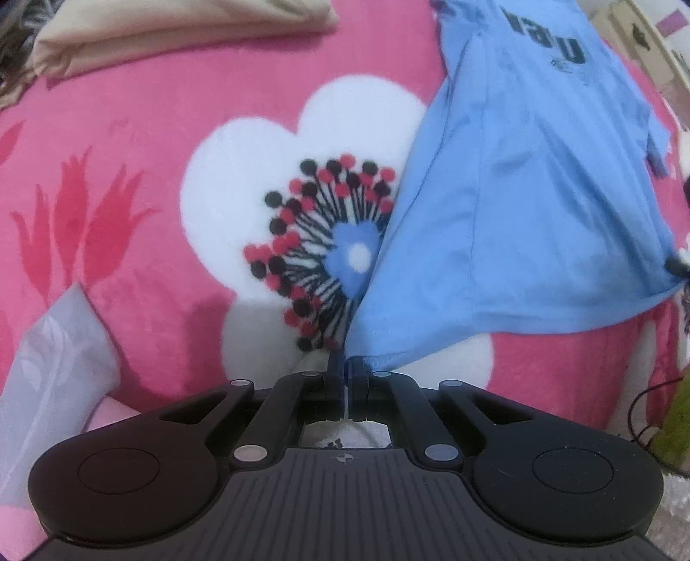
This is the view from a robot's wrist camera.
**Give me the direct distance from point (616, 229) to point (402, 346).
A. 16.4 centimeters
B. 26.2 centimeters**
B

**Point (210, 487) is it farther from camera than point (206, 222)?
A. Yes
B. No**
B

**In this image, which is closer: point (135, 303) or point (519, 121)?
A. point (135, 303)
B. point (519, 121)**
A

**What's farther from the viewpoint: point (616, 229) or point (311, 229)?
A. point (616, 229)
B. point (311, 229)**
A

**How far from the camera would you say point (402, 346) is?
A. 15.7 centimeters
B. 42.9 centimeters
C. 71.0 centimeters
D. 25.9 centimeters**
A

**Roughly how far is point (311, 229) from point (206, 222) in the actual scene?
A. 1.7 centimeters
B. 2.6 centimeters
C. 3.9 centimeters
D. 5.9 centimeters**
D

